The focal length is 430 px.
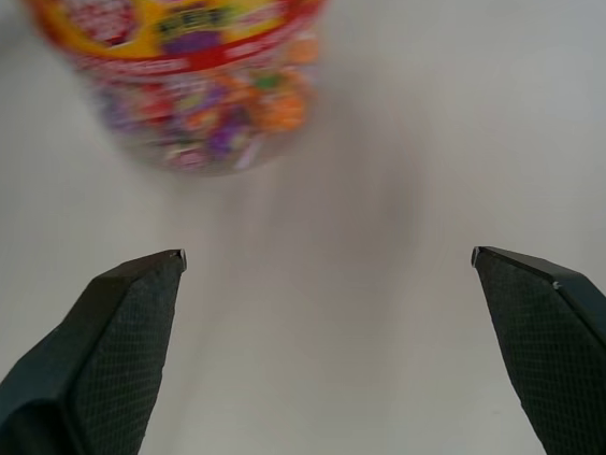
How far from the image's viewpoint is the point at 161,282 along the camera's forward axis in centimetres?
8.7

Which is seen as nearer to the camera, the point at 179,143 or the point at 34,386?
the point at 34,386

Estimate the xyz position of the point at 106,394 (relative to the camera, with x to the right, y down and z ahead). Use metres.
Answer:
(-0.029, 0.025, 0.063)

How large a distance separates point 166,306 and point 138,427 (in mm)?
25

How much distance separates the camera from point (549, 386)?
0.071 metres

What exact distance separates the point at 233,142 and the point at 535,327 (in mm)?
161

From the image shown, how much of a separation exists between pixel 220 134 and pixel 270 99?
28 millimetres

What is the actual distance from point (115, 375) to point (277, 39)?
13.9 cm

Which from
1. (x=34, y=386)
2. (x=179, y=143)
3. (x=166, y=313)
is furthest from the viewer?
(x=179, y=143)

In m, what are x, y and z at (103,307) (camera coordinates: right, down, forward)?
(-0.032, 0.013, 0.068)

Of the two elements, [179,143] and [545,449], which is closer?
[545,449]

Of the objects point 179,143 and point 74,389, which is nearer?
point 74,389

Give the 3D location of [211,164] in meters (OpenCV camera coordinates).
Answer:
(-0.046, -0.032, 0.211)

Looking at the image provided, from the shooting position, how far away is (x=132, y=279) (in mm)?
75

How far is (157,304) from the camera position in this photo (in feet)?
0.277

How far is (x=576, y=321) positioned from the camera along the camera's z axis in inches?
2.57

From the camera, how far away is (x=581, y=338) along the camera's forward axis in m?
0.064

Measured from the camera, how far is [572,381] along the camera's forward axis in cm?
6.6

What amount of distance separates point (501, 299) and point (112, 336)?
0.250ft

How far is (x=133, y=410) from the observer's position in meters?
0.071

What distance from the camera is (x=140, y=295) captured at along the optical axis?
0.076 metres

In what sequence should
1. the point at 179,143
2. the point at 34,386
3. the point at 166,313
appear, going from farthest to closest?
1. the point at 179,143
2. the point at 166,313
3. the point at 34,386

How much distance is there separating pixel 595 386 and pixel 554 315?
0.49 inches
